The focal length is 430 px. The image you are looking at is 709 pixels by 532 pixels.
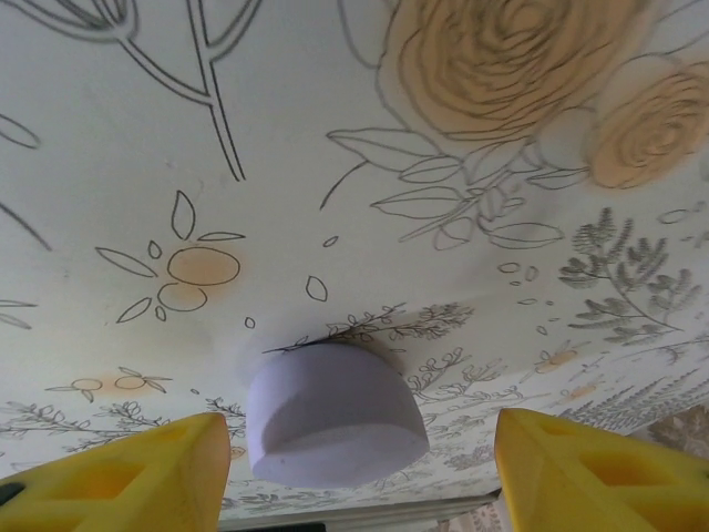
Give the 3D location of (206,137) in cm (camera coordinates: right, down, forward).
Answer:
(-2.1, -1.8, 6.0)

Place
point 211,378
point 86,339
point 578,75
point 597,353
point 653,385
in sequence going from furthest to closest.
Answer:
point 653,385, point 597,353, point 211,378, point 86,339, point 578,75

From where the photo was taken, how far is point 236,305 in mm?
91

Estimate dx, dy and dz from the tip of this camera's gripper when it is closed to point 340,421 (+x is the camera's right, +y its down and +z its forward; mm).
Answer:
(-5, -1, 1)

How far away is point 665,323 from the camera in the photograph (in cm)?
16.0

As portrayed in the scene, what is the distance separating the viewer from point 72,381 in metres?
0.10

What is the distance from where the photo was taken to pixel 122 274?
77 millimetres

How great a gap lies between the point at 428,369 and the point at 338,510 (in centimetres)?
20.6

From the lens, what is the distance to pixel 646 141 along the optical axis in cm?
8.2

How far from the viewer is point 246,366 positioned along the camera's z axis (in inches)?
4.40

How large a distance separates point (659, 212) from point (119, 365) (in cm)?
13.2

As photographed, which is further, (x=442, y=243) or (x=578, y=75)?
(x=442, y=243)

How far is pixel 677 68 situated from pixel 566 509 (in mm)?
72

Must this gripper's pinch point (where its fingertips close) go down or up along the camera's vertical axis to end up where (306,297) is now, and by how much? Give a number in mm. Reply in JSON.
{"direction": "up", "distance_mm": 29}

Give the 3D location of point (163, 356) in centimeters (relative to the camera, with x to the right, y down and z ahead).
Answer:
(-4.5, 2.1, 10.0)

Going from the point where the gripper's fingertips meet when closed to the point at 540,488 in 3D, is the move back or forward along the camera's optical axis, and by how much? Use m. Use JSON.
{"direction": "back", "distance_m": 0.020}

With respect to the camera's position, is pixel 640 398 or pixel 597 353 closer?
pixel 597 353

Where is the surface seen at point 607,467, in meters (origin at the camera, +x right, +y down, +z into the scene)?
(0.042, 0.034, 0.072)

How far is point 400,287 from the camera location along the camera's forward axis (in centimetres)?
10.0

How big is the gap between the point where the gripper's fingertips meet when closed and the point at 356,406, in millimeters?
6

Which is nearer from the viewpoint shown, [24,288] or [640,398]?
[24,288]

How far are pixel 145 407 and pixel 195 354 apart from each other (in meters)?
0.03

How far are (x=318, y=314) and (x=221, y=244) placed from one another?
0.106ft

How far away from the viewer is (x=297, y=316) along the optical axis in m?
0.10

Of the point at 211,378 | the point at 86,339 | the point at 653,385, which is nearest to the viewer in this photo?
the point at 86,339

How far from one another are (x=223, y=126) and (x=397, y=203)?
0.03 m

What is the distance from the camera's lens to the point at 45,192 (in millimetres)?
61
